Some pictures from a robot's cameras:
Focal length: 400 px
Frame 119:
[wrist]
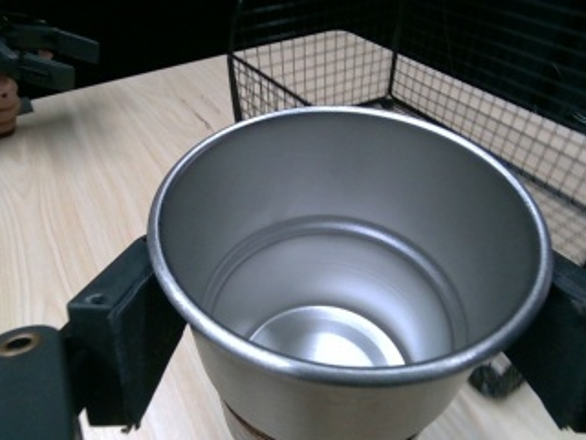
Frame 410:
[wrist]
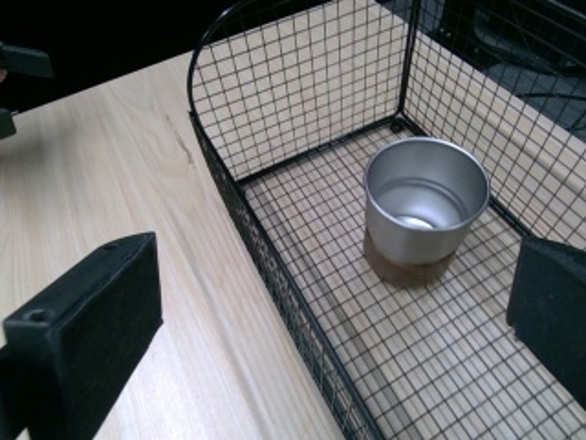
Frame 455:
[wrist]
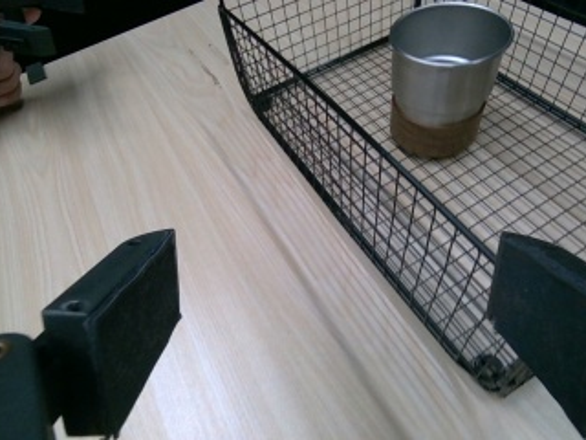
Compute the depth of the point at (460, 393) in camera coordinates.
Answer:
About 220 mm.
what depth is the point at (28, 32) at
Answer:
About 344 mm.
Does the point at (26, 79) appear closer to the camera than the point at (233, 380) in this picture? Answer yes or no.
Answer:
No.
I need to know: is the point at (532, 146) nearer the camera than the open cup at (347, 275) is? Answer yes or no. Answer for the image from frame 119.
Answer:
No.
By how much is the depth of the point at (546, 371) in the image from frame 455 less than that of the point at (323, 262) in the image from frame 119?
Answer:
58 mm.
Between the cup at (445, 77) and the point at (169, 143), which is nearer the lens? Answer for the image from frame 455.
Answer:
The cup at (445, 77).
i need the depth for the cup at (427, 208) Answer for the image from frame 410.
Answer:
About 317 mm.
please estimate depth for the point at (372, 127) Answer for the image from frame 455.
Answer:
About 350 mm.
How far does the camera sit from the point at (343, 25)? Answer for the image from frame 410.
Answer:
About 546 mm.
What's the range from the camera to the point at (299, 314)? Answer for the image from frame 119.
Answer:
About 142 mm.
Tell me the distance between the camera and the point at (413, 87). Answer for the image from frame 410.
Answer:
About 453 mm.
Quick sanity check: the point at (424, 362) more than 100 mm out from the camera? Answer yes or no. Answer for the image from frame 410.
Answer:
Yes.
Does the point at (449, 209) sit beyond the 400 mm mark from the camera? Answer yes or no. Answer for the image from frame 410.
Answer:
No.
